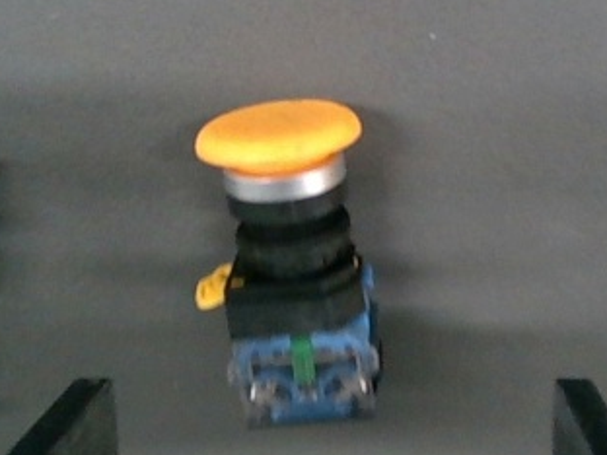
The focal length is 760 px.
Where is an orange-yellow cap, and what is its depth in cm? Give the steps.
Location: (288, 137)
Edges: (195, 148), (361, 127)
Span in pixels = sqrt((361 - 195)**2 + (148 - 127)**2) = 167 px
Physical span ~ 3.9 cm
Distance from the camera = focal length * physical span / span in pixels = 760 * 3.9 / 167 = 17.7 cm
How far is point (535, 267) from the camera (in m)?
0.207
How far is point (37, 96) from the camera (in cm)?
19.7
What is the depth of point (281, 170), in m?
0.173
